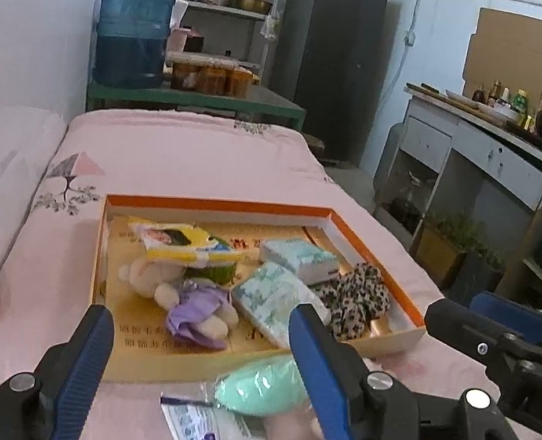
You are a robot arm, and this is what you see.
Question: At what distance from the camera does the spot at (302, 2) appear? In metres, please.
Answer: approx. 1.995 m

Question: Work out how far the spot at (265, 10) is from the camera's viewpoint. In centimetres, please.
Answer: approx. 200.3 cm

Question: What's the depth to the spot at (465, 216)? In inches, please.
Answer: approx. 58.6 in

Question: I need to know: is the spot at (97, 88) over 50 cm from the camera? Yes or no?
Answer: yes

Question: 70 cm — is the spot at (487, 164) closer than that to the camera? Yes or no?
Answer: no

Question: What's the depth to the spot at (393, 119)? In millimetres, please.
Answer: approx. 2350 mm

